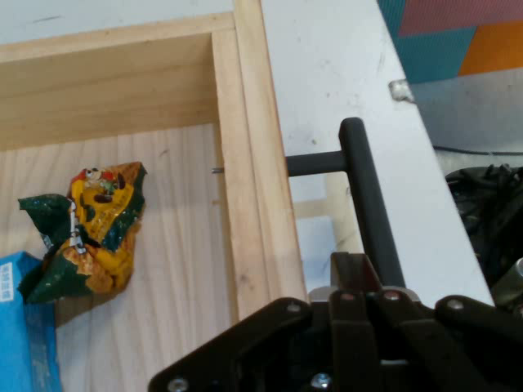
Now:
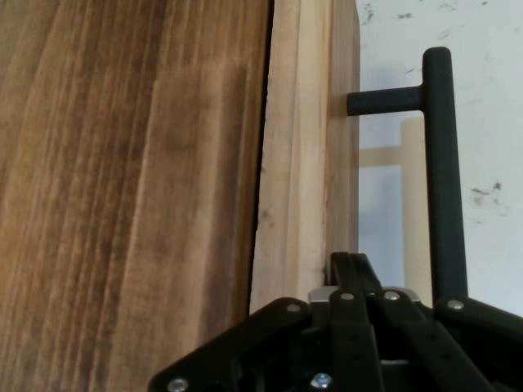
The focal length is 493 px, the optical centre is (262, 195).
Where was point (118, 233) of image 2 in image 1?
out of view
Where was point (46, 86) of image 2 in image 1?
out of view
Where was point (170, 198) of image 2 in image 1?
out of view
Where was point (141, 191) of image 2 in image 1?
out of view
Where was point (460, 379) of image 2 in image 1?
on the gripper
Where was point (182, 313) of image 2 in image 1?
out of view
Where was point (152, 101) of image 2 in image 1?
out of view
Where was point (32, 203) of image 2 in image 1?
out of view
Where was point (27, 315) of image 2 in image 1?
out of view
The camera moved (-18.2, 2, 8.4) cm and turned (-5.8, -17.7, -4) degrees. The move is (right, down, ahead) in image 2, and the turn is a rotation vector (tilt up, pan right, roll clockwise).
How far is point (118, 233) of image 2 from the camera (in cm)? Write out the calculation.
Match in image 1: out of view, so can't triangulate
Depth by eye ≈ 21.3 cm
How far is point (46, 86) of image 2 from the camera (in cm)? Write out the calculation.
Match in image 1: out of view, so can't triangulate
Depth by eye ≈ 26.4 cm
